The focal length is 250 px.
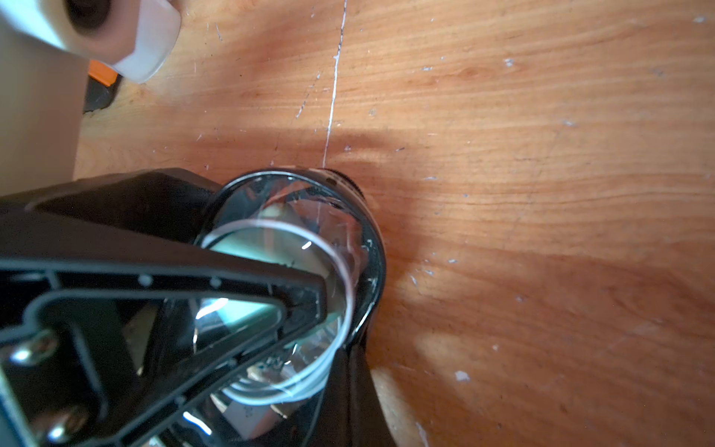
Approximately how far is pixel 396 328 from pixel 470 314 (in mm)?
30

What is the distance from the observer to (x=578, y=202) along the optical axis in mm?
91

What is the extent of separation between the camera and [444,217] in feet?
0.362

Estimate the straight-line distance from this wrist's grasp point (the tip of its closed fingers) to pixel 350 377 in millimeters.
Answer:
19

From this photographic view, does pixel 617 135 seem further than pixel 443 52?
No

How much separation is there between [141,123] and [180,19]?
0.393ft

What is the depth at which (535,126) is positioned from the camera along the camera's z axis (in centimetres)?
10.3

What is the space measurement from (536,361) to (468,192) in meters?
0.062

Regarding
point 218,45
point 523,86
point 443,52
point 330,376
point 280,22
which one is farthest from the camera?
point 218,45

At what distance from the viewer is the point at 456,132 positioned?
117 mm

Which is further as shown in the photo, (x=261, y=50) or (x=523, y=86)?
(x=261, y=50)

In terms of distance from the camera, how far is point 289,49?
0.607ft

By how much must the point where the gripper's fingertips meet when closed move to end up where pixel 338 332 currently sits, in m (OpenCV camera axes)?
(-0.005, -0.009, 0.001)

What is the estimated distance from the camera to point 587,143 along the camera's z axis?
0.094 meters

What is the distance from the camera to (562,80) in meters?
0.103

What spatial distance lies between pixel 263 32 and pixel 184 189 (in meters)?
0.160

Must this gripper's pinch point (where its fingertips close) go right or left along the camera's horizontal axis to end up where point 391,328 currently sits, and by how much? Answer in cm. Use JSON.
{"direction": "right", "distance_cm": 1.7}

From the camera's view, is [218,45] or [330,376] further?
[218,45]

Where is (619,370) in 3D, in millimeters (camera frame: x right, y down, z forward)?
(84, 44, 77)

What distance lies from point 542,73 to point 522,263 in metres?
0.077

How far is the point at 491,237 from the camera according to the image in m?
0.101

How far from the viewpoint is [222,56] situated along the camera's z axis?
22.4cm

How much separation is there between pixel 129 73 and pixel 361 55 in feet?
0.929

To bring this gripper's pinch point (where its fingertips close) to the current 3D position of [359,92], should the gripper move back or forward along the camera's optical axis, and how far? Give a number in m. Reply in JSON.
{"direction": "forward", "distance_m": 0.052}

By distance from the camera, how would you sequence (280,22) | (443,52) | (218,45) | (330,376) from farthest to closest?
1. (218,45)
2. (280,22)
3. (443,52)
4. (330,376)

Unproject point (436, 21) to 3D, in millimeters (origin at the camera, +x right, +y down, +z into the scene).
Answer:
(47, -100, 136)

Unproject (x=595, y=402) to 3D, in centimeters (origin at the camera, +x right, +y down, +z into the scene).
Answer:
(7.7, 5.4, 7.8)
